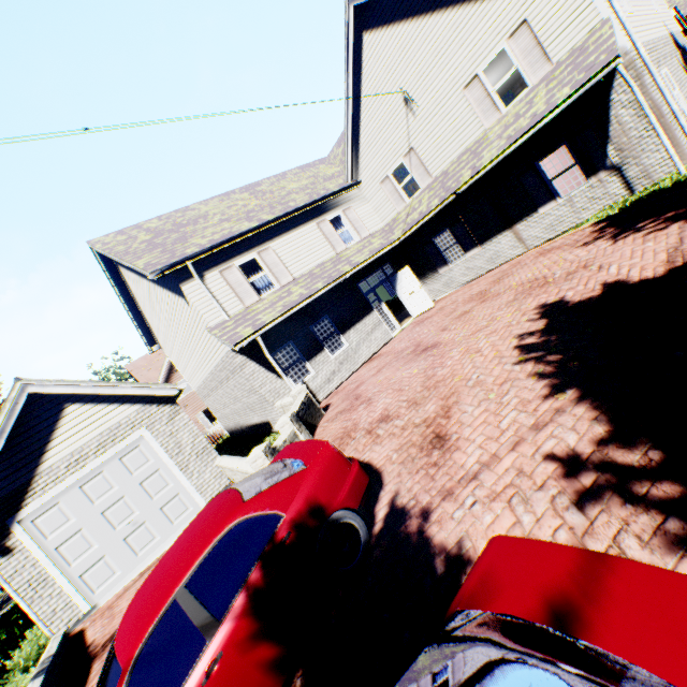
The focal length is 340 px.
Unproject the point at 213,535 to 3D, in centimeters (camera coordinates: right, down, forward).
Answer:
(-136, 200, 358)

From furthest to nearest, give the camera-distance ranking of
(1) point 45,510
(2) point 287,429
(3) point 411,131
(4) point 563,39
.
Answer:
(3) point 411,131 > (4) point 563,39 > (1) point 45,510 > (2) point 287,429

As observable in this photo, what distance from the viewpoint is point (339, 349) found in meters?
14.5

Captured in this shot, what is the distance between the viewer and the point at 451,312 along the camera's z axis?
12203 millimetres

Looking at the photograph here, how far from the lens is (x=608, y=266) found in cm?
623

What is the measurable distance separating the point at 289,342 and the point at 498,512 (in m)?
10.5

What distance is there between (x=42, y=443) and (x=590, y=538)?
1173 centimetres

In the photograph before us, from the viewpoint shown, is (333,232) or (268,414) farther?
(333,232)

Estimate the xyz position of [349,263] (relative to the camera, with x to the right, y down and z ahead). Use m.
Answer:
(0.25, -3.33, 14.31)

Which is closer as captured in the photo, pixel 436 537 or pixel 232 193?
pixel 436 537

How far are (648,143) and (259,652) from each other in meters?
14.1

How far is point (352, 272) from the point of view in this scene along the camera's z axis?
537 inches

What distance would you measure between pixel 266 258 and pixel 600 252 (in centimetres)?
1056

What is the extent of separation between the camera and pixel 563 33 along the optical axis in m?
9.55

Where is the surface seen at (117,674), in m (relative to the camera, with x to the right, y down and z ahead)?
(-1.97, 2.89, 3.00)

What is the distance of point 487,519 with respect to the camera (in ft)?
11.1

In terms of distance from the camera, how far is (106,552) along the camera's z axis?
910cm

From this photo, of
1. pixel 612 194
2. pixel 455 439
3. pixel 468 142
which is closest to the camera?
pixel 455 439

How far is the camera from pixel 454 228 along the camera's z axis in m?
14.8

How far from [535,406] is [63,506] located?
11.3 metres

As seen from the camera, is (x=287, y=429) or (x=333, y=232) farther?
(x=333, y=232)

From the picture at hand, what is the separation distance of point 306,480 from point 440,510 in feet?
5.11

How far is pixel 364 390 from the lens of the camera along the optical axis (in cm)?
965
